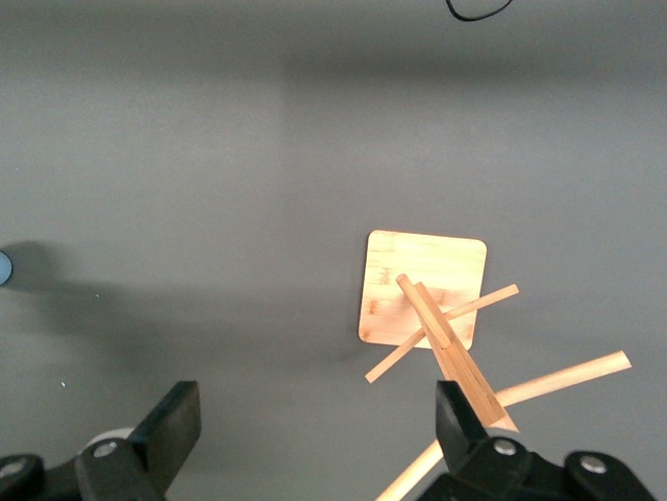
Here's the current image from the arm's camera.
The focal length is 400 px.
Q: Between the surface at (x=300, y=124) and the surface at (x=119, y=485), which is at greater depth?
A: the surface at (x=300, y=124)
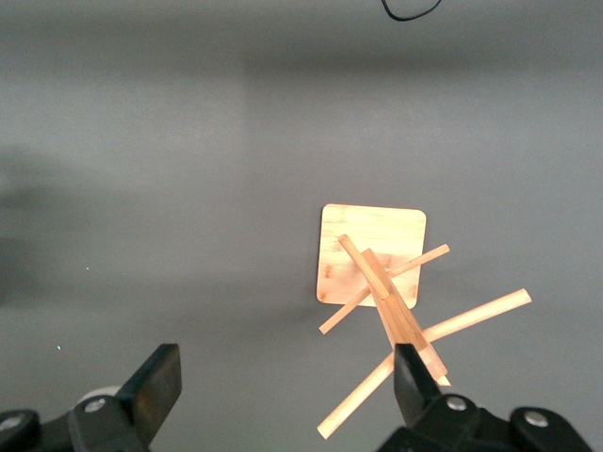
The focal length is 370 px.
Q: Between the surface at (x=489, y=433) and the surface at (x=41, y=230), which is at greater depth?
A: the surface at (x=41, y=230)
